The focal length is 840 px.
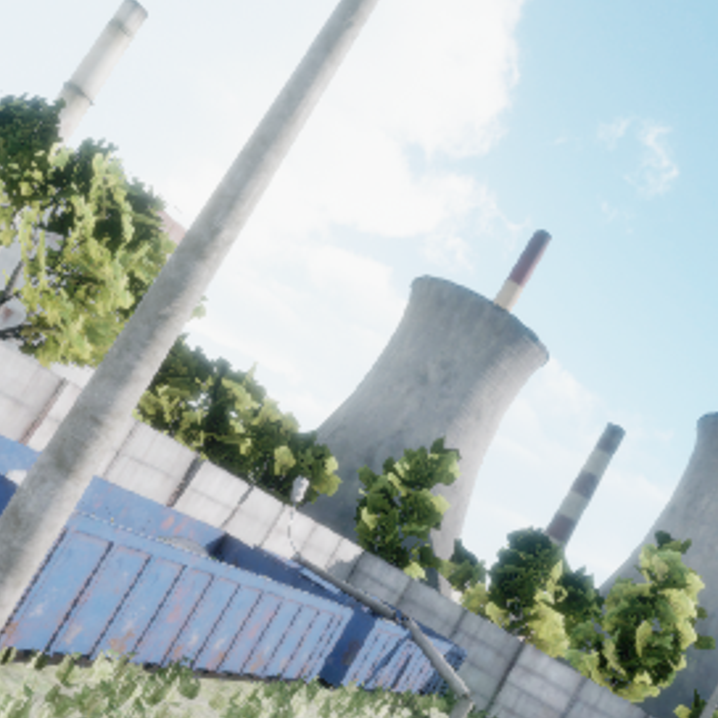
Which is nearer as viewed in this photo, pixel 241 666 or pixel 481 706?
pixel 241 666

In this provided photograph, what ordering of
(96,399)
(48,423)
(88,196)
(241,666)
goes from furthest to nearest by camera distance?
(88,196), (48,423), (241,666), (96,399)

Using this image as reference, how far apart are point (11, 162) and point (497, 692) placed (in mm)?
25983

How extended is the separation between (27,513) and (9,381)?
12.8 meters

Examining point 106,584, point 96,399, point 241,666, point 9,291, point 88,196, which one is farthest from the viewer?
point 9,291

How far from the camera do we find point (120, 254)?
2318 centimetres

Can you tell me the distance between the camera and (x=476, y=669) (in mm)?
34229

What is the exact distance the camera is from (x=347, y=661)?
21925 mm

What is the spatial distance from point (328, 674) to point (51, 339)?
452 inches

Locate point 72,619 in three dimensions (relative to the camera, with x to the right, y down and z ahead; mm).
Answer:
(-4093, 3813, 12166)

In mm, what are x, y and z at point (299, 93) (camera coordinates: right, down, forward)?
(-459, -2172, 7703)

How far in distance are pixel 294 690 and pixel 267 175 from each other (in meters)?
13.5

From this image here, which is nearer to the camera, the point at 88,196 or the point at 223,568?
the point at 223,568

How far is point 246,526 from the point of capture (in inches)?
1141

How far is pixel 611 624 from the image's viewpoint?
34.8 meters

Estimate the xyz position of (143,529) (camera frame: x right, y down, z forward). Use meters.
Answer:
(-4.56, 3.77, 18.29)

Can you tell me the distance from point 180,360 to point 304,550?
953cm

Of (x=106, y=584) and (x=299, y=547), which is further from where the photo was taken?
(x=299, y=547)

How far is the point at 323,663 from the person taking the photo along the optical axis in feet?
67.3

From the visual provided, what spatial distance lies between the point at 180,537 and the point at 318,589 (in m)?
3.86

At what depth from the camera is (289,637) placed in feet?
60.4

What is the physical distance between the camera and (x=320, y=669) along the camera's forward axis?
2050 centimetres

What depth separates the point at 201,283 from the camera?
741 cm
